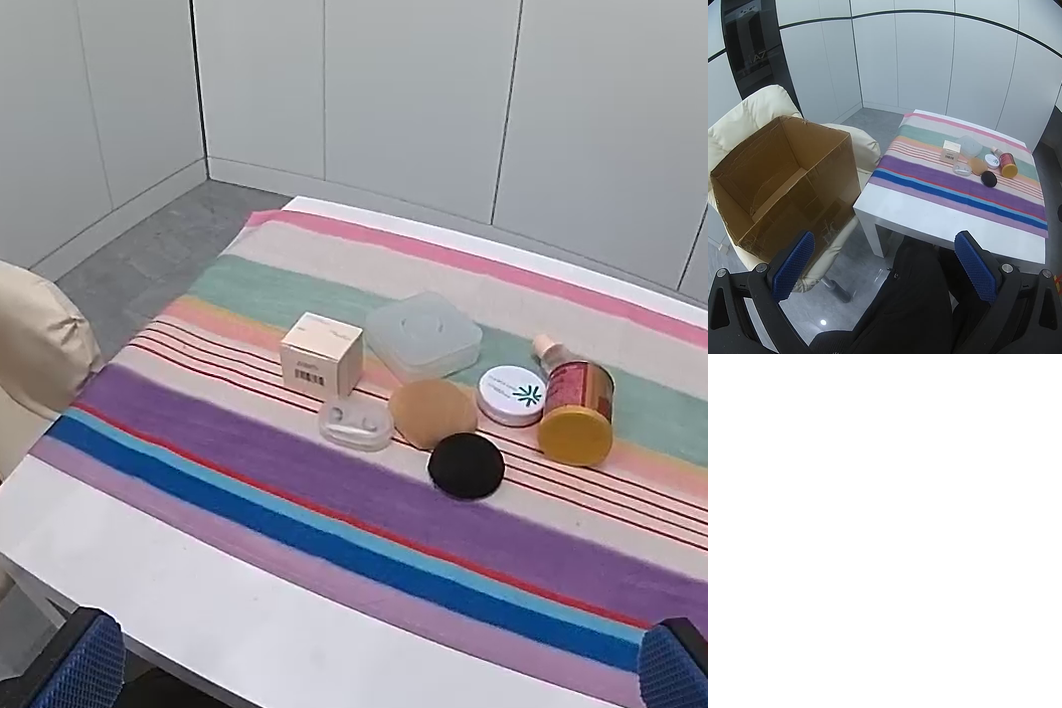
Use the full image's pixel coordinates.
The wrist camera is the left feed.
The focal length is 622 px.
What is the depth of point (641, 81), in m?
0.994
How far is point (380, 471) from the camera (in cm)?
45.1
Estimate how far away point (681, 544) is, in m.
0.412
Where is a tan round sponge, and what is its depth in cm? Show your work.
Location: (432, 412)
Edge pixels: (393, 423), (474, 398)
Apparent size = √((474 − 393)² + (423 − 398)²) = 85 px
Actual size ≈ 6.7 cm
Distance from the camera = focal length × actual size ÷ apparent size = 622 × 6.7 ÷ 85 = 49.0 cm
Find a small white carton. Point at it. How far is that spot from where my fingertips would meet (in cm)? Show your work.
Where the fingertips would meet: pixel (380, 611), depth ≈ 12.9 cm
Small white carton: pixel (322, 355), depth ≈ 45.8 cm
Forward = object depth − fingertip depth = 45.8 − 12.9 = 32.9 cm
Right of the fingertips ≈ -4.0 cm
Down from the fingertips ≈ -10.0 cm
Total distance = √(forward² + right² + down²) = √(32.9² + (-4.0)² + (-10.0)²) = 34.6 cm
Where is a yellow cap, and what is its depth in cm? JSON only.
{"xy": [575, 418], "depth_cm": 42.6}
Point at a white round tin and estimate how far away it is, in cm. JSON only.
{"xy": [513, 395], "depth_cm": 48.5}
